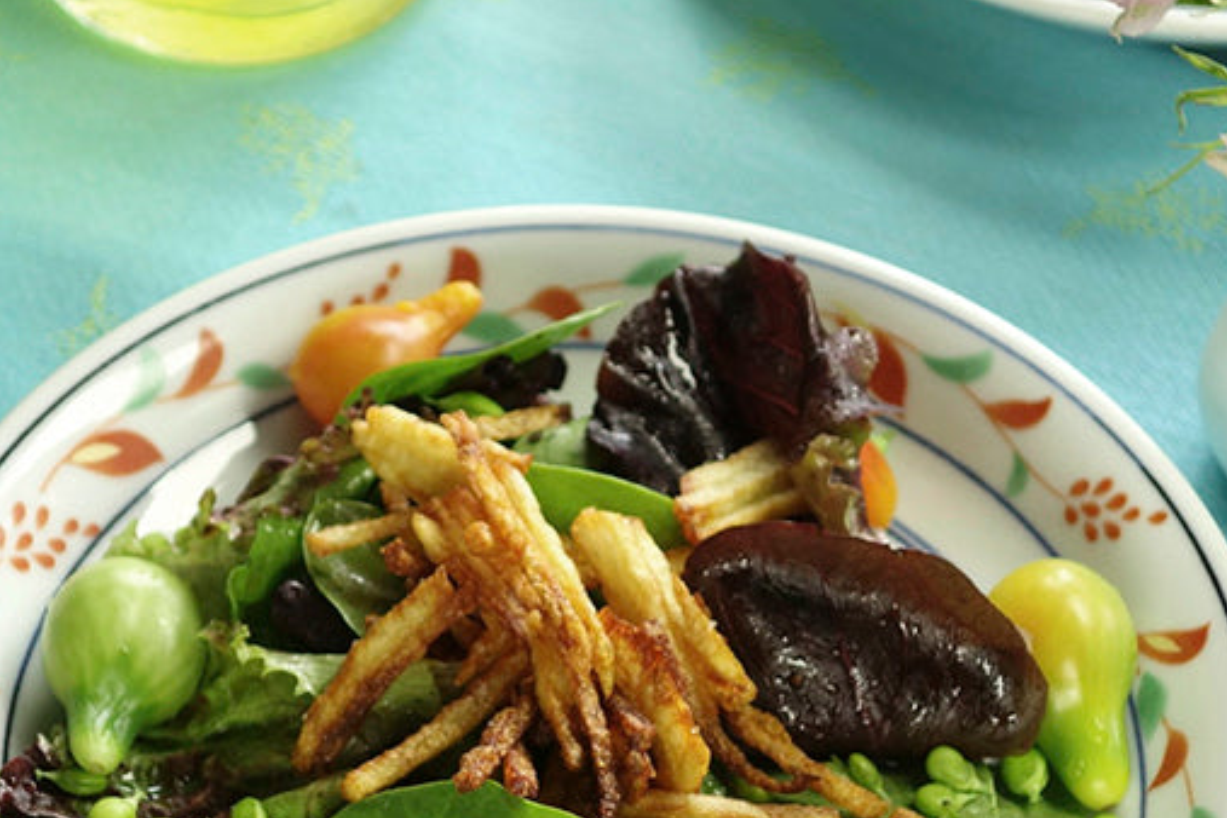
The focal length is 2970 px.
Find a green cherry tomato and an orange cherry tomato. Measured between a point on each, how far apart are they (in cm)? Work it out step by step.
Green cherry tomato: at (1078, 671), depth ≈ 45.0 cm
Orange cherry tomato: at (373, 342), depth ≈ 48.2 cm
Gap in the image plane ≈ 12.1 cm
Depth gap = 48.2 - 45.0 = 3.2 cm
Straight-line distance = √(gap in the image plane² + depth gap²) = √(12.1² + 3.2²) = 12.5 cm
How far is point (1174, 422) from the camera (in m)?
0.531
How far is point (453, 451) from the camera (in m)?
0.444
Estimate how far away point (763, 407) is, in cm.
47.4
